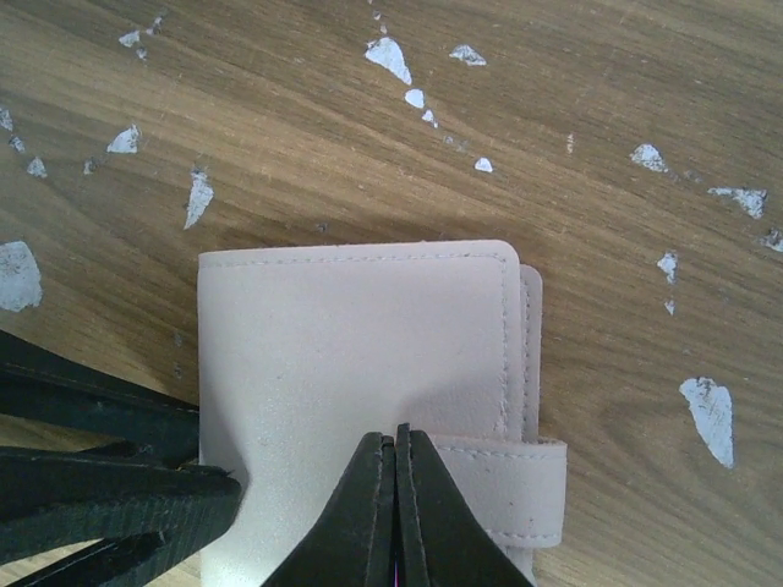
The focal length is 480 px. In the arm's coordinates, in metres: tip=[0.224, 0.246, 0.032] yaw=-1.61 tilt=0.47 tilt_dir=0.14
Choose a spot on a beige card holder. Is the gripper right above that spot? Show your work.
Beige card holder: at (330, 345)
Where the gripper would land: (404, 428)
Error right in the image: about -0.015 m
Error up in the image: about 0.021 m
Image right, in the arm's axes = (cos(yaw), sin(yaw)) = (cos(-1.61), sin(-1.61)) = (-0.039, -0.999)
Image up, in the arm's axes = (-sin(yaw), cos(yaw)) = (0.999, -0.039)
Move = error right * image right + error up * image up = -0.015 * (-0.039, -0.999) + 0.021 * (0.999, -0.039) = (0.022, 0.014) m
Goal = tip + move = (0.224, 0.246) + (0.022, 0.014) = (0.246, 0.260) m
Distance to move = sqrt(0.022^2 + 0.014^2) = 0.026 m
Lined up (within 0.02 m)? 0.026 >= 0.02, so no
